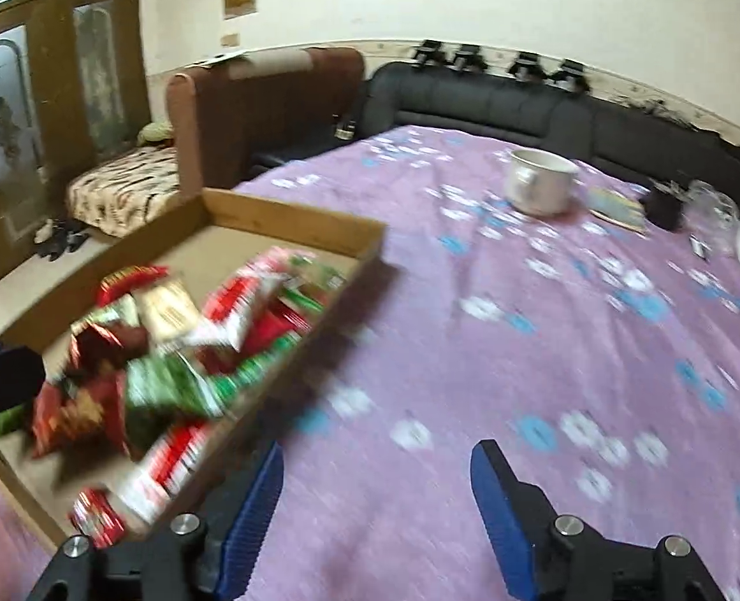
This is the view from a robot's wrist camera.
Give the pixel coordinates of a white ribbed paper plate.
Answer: White ribbed paper plate not visible.
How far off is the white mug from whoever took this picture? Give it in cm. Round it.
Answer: 38
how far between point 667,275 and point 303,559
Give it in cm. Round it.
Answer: 42
